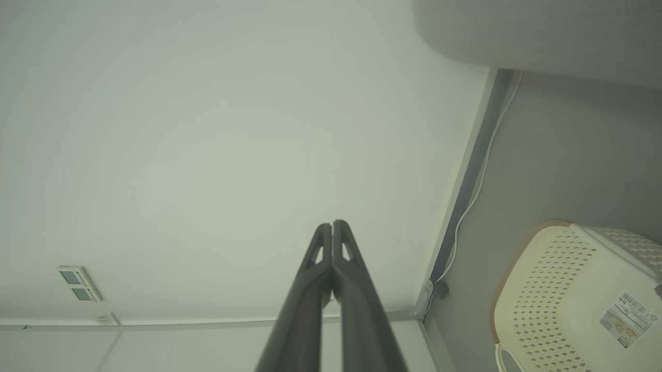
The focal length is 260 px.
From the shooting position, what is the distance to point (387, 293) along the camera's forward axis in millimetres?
997

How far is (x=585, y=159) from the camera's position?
45.8 cm

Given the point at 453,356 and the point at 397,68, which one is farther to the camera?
the point at 453,356

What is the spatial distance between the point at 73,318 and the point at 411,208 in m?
1.327

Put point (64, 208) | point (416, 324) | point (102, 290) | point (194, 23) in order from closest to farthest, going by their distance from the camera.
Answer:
point (194, 23), point (64, 208), point (102, 290), point (416, 324)

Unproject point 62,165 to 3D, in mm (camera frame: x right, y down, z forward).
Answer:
(-730, -112, 673)

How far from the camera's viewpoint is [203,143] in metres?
0.675

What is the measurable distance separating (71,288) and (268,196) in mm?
824

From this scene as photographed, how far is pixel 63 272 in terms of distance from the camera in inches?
33.53

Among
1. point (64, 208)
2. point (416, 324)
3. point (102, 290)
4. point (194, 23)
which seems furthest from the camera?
point (416, 324)

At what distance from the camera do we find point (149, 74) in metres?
0.587

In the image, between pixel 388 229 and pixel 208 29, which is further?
pixel 388 229

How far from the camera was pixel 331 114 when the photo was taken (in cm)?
66.7

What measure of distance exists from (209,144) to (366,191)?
1.513 feet

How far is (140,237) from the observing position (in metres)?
0.800

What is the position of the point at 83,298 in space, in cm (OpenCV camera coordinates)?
(-90.9, 34.1, 91.3)

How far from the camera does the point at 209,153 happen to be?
690 mm

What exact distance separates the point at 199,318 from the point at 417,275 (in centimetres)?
85.7

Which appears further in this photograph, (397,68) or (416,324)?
(416,324)

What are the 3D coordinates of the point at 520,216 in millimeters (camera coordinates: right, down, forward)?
(470, 24, 619)

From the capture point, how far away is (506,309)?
0.484 metres

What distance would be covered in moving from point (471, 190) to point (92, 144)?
1086 mm

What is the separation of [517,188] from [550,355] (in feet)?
1.210
